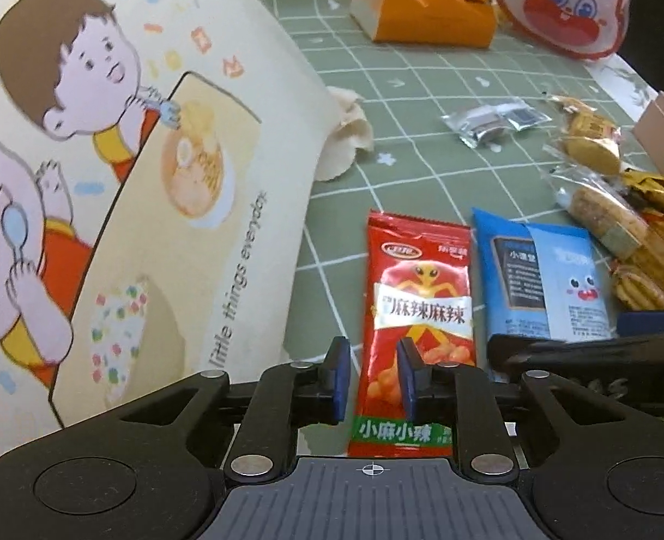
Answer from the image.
Q: So how much further back is the orange tissue box located at (425, 8) than the red snack packet located at (420, 313), then? Use a full sentence.
A: The extra depth of the orange tissue box located at (425, 8) over the red snack packet located at (420, 313) is 14.6 cm.
Q: For this image, is the spot at pixel (240, 19) less than 40 cm away from the camera? Reply YES or NO.
A: YES
Q: Is it the silver packet located at (490, 123) or the big cream cartoon bag located at (98, 161) that's farther from the camera? Use a full sentence.
A: Out of the silver packet located at (490, 123) and the big cream cartoon bag located at (98, 161), the one further from the camera is the silver packet.
Q: Tell me how far into the scene the spot at pixel (352, 108) sits, measured from the camera. Use a full sentence.
A: The distance from the camera to the spot at pixel (352, 108) is 28.5 cm.
Q: Camera distance of the spot at pixel (397, 294)? Use a full sentence.
A: In this image, the depth of the spot at pixel (397, 294) is roughly 21.0 cm.
Q: how far between the orange tissue box located at (425, 8) and the big cream cartoon bag located at (98, 161)
Use a full sentence.
A: The direct distance between the orange tissue box located at (425, 8) and the big cream cartoon bag located at (98, 161) works out to 38.2 cm.
